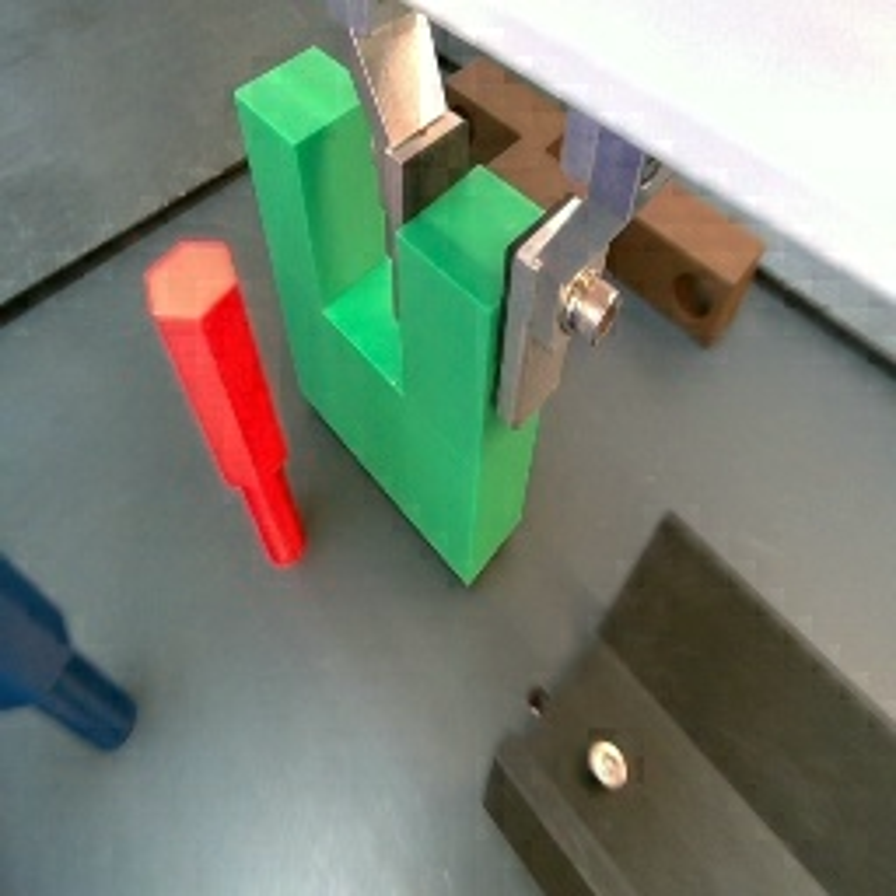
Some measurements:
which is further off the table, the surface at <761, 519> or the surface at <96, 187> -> The surface at <96, 187>.
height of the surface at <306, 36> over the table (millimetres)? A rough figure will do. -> 29 millimetres.
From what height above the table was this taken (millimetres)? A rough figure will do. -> 187 millimetres.
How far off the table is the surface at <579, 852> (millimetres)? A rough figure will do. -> 48 millimetres.
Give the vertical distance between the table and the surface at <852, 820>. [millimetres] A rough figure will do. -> 20 millimetres.
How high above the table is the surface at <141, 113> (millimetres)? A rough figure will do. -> 33 millimetres.
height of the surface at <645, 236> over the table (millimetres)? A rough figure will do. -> 25 millimetres.
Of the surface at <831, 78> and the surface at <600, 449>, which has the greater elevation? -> The surface at <831, 78>.
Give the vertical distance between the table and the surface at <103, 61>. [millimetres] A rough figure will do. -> 51 millimetres.
